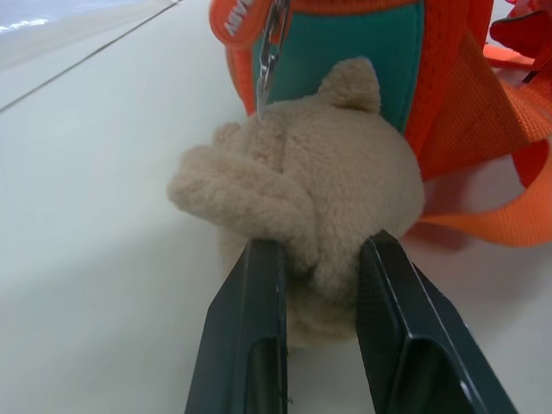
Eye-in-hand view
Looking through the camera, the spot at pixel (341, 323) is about 3 in away.
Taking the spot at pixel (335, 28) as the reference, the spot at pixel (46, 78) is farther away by 5 in.
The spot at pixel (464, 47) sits 4 in from the camera.
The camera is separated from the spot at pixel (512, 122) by 5 in.
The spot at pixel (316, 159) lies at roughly 3 in from the camera.
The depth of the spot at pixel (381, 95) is 4 in.
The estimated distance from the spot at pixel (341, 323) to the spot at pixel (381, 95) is 3 in.
